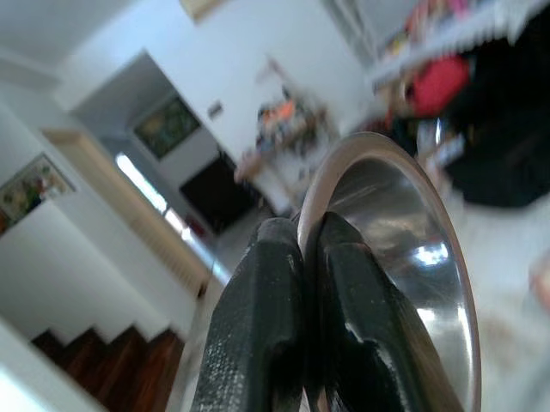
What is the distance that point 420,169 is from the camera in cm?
16.1

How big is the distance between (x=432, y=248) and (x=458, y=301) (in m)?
0.029

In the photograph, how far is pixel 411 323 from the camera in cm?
6.1

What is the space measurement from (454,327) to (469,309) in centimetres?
1.2

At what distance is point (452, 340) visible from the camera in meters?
0.171

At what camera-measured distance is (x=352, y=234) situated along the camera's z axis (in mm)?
81

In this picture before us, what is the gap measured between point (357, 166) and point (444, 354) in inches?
4.49

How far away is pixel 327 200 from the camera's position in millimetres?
93

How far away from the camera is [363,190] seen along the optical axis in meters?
0.151

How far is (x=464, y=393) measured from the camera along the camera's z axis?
165 millimetres

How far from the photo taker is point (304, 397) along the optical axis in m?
0.070

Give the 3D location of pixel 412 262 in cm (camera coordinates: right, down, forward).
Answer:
(6.7, 2.8, 17.6)

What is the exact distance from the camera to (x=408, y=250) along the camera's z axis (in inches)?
6.87

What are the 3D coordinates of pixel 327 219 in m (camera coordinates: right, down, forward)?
(0.012, 0.003, 0.089)

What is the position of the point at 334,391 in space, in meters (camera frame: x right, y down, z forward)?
(0.010, 0.035, 0.065)

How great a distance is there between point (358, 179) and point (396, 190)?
28 millimetres

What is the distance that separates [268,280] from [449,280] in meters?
0.142

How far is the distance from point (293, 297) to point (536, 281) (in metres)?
1.147
